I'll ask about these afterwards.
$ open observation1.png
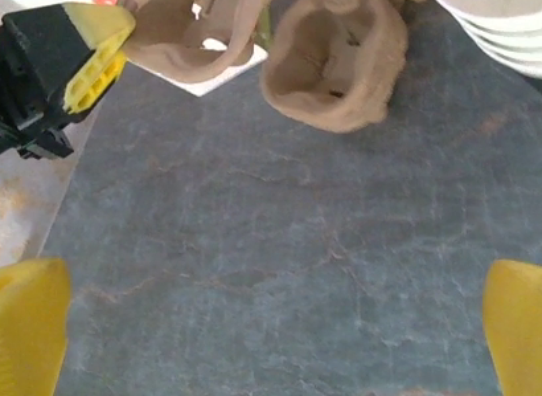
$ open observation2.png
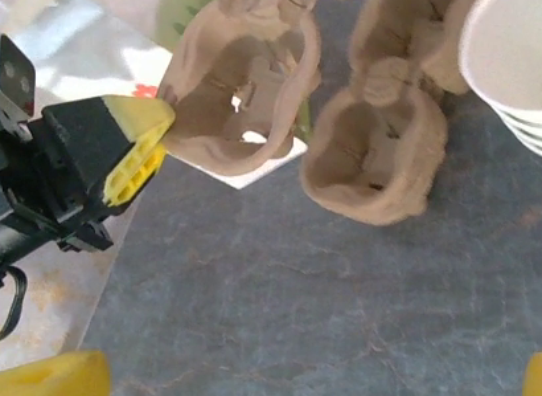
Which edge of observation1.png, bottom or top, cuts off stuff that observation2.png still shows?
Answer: Top.
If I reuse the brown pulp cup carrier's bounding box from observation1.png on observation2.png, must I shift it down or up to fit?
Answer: Down.
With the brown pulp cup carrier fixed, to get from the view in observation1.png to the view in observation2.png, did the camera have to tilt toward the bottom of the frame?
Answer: No.
